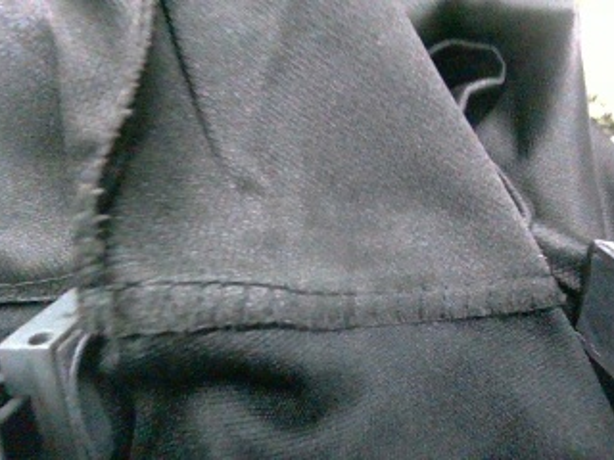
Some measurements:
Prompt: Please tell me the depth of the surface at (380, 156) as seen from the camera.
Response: 79 millimetres.

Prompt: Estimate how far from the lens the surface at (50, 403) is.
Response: 65 millimetres.

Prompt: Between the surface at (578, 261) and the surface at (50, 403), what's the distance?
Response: 105 millimetres.

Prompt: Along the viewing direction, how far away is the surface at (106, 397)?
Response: 70 millimetres.

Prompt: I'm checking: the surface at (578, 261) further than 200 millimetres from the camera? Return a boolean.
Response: False

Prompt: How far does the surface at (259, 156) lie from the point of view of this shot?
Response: 81 millimetres.

